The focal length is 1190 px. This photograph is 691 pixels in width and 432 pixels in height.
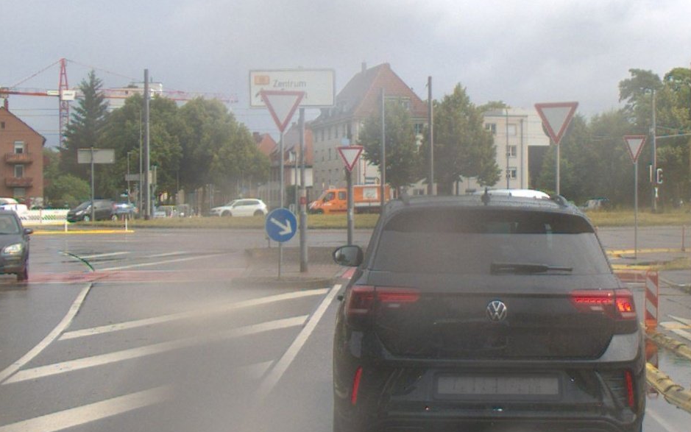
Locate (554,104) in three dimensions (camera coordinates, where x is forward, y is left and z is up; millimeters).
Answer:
(21190, -3766, 1906)

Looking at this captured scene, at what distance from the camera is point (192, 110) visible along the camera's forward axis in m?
25.4

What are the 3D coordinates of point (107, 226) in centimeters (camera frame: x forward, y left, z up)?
(6053, 1187, -47)

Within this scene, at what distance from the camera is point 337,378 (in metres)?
6.27

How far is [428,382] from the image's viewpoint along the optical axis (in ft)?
20.3

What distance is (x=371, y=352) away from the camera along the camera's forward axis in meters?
6.30

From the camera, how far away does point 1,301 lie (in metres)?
25.9

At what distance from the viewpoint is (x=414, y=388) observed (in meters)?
6.26

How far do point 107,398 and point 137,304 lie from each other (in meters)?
9.38

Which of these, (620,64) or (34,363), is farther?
(620,64)

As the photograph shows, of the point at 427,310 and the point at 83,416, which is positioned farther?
the point at 83,416

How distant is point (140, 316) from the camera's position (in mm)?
16879

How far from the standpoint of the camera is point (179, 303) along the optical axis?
61.6 feet

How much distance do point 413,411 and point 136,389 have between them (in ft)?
14.1

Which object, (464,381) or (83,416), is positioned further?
(83,416)

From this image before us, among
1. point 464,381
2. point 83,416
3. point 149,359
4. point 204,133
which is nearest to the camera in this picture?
point 464,381

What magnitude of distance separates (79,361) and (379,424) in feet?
21.0

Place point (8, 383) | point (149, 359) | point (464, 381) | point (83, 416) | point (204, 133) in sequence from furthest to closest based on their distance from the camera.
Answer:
point (204, 133)
point (149, 359)
point (8, 383)
point (83, 416)
point (464, 381)

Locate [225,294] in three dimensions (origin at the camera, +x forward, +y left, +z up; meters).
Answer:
(19.92, 1.98, -1.23)

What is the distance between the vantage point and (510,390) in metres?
6.24

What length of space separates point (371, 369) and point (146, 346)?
23.5ft

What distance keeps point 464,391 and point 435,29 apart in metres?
15.5

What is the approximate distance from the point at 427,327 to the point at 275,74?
19.5 metres
